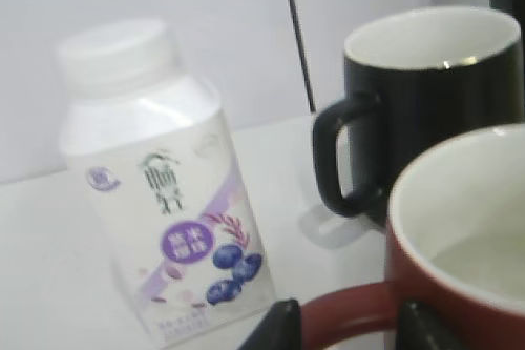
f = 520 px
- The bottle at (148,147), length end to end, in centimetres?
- 12.3 cm
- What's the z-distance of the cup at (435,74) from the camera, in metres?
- 0.206 m
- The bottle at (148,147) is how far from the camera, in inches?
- 6.8 in
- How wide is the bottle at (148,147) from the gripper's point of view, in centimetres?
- 5.2 cm
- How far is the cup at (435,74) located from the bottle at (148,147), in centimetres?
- 11.2 cm
